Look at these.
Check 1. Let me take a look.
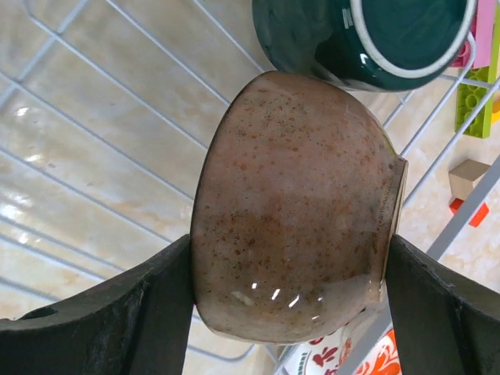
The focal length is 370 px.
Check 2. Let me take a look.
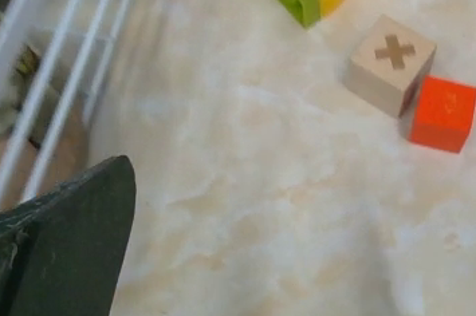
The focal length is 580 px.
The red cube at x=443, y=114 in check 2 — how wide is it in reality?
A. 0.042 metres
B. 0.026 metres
B
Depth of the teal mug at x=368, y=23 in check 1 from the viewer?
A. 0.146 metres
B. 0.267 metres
A
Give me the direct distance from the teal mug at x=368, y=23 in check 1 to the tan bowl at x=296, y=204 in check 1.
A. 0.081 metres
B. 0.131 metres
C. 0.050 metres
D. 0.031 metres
A
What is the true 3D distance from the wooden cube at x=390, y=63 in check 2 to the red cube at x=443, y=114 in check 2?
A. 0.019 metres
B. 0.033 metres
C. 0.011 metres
B
